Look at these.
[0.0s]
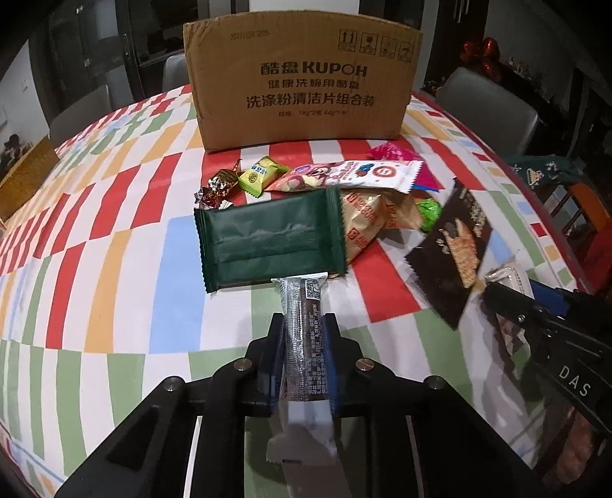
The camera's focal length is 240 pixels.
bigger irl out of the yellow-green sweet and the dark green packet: the dark green packet
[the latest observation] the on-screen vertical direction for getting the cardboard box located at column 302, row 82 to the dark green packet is down
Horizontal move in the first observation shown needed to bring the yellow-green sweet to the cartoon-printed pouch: right.
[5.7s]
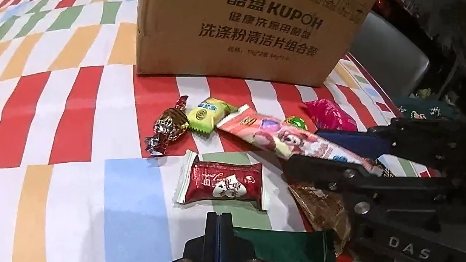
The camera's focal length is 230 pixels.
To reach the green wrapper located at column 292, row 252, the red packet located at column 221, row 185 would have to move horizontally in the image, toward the right.
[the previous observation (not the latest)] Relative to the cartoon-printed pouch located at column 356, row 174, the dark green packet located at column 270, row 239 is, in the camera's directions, 2 inches to the left, 2 inches down and 0 inches forward.
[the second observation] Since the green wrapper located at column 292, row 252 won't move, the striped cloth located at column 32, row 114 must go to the right in the image to meet it.
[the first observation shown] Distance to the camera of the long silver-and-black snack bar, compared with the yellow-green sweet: closer.
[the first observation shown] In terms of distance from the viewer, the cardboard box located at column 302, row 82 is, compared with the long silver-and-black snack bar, farther.
